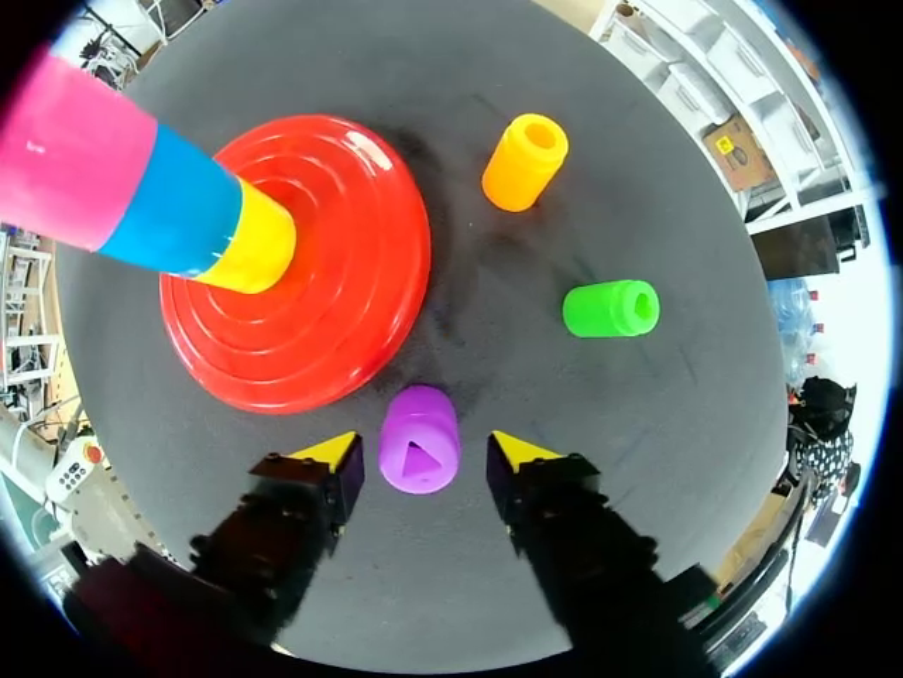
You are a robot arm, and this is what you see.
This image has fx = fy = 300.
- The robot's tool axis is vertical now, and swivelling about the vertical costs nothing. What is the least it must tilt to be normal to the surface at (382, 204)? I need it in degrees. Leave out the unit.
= 3
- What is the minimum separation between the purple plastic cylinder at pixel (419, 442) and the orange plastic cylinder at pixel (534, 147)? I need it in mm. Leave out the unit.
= 95
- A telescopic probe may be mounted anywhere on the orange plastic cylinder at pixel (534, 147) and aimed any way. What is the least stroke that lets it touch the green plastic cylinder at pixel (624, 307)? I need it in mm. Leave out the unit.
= 47
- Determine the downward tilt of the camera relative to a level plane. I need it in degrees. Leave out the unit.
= 86
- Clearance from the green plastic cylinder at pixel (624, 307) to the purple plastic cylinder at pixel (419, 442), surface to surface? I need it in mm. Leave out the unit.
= 70
